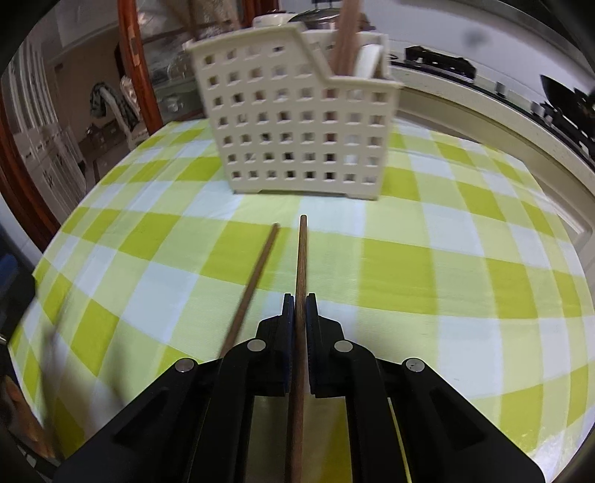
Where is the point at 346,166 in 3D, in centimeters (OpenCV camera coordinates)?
(3.8, -6.3, 17.3)

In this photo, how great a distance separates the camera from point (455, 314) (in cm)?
12.3

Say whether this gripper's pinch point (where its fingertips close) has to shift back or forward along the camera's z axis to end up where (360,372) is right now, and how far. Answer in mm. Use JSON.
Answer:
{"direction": "back", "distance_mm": 66}

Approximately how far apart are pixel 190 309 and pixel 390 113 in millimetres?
192

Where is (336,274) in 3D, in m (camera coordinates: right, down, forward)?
(0.025, 0.019, 0.152)

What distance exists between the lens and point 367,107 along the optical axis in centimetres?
13.0

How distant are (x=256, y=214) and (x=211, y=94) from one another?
4.27 inches

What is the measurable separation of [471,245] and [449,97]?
34.3 centimetres

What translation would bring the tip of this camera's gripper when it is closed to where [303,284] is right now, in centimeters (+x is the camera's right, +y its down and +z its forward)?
(0.2, -1.2, 1.4)

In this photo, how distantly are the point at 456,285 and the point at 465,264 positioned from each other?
0.024m

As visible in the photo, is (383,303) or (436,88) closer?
(383,303)

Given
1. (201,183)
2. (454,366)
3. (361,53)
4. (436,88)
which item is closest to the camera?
(454,366)

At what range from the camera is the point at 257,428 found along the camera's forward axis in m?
0.091

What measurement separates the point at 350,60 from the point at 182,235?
212mm

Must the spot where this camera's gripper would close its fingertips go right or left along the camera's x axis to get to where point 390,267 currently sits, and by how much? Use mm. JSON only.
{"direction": "right", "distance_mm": 63}

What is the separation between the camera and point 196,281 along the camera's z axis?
154 mm

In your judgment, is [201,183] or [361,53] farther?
[201,183]

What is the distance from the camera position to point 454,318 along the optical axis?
0.121m

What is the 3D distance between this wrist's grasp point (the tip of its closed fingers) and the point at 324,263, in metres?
0.041

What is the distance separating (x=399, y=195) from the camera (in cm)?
20.1

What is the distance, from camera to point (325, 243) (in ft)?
0.556

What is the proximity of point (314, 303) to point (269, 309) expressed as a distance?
3.9 cm

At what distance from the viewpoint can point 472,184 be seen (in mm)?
213

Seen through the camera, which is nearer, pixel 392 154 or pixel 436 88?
pixel 392 154

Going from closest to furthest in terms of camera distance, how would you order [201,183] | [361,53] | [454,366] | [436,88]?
1. [454,366]
2. [361,53]
3. [201,183]
4. [436,88]

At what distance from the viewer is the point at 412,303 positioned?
13.3 centimetres

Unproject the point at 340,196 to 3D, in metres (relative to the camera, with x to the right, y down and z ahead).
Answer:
(0.037, -0.045, 0.203)
